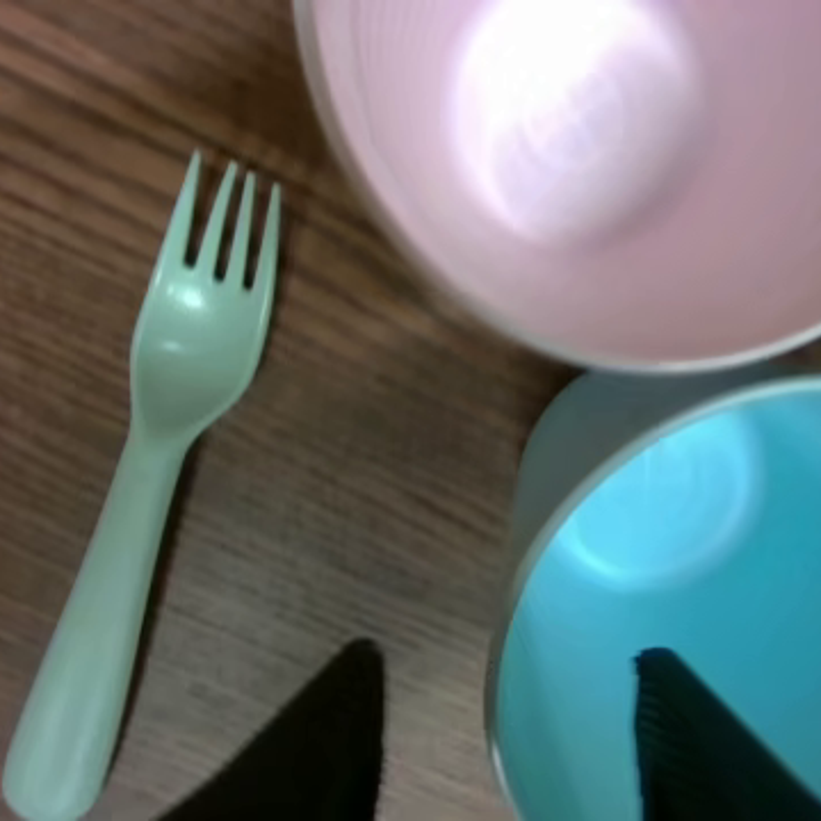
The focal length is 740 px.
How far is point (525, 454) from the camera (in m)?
0.160
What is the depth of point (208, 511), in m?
0.166
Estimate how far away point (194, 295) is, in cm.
15.0
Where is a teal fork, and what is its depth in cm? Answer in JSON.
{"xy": [206, 315], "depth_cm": 15.1}
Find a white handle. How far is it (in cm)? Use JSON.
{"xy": [64, 740], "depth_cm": 16.7}
